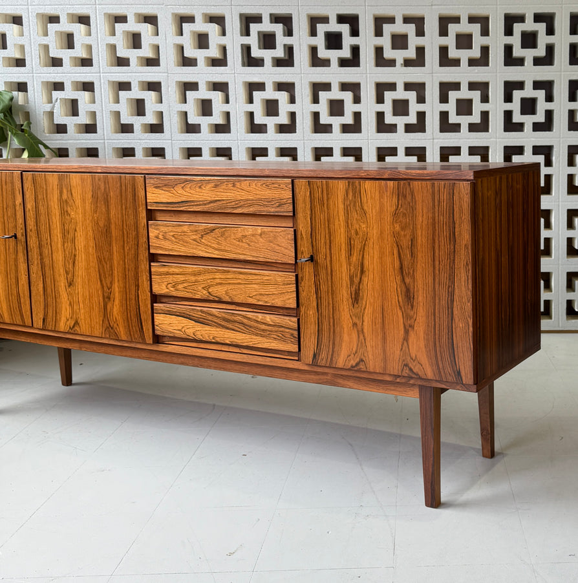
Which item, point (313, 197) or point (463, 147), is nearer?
point (313, 197)

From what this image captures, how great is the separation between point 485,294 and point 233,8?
7.70 feet

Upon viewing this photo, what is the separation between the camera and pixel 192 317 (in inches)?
89.7

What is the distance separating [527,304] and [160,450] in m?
1.26

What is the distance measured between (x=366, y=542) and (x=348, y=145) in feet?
7.48

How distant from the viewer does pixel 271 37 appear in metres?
3.82

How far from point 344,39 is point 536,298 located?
1.91 meters

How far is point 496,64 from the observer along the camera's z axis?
142 inches

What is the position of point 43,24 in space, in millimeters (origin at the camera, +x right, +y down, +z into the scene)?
(-1251, -1363, 3854)

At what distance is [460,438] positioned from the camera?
2518mm

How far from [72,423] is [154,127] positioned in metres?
1.80

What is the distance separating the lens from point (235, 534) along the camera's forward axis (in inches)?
77.1

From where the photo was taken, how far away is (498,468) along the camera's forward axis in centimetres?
228

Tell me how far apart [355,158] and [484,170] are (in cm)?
200

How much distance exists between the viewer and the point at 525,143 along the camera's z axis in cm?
368

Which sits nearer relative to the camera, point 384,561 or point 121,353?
point 384,561

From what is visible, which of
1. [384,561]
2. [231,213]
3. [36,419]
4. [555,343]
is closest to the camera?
[384,561]

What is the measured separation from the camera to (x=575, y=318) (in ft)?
12.6

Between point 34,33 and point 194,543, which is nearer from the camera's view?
point 194,543

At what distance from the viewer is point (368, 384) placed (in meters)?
2.07

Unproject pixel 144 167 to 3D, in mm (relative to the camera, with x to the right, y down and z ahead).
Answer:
(-432, -370, 2262)

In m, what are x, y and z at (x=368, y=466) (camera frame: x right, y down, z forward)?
(0.24, 0.54, 2.33)

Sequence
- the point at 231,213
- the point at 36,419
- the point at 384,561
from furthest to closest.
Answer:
the point at 36,419 → the point at 231,213 → the point at 384,561
